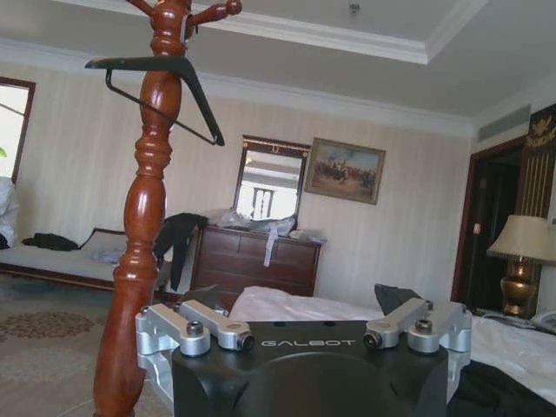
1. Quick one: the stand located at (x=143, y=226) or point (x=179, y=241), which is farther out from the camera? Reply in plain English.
Checking point (x=179, y=241) against the stand located at (x=143, y=226), the farther from the camera turns out to be point (x=179, y=241).
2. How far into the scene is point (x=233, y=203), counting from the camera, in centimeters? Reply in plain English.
The camera is separated from point (x=233, y=203) by 373.6 cm.
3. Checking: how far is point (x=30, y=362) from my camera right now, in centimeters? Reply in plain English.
The z-distance from the camera to point (x=30, y=362) is 188.6 cm.
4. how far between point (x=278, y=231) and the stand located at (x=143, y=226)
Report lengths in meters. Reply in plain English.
The distance separating point (x=278, y=231) and the stand located at (x=143, y=226) is roughly 2.618 m.
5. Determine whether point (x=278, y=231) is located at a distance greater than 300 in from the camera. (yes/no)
No.
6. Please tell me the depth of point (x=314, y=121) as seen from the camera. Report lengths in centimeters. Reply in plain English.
The estimated depth of point (x=314, y=121) from the camera is 381.3 cm.
